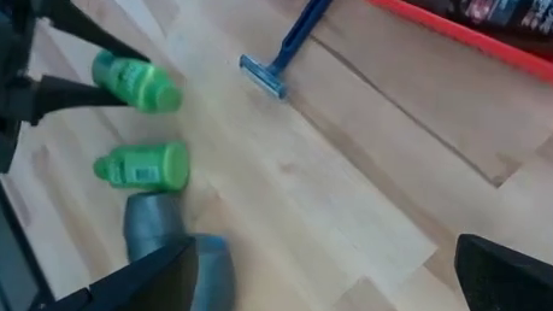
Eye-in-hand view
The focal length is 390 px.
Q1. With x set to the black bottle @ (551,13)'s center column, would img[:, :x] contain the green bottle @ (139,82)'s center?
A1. Yes

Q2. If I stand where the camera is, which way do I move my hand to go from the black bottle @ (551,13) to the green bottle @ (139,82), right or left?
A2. Left

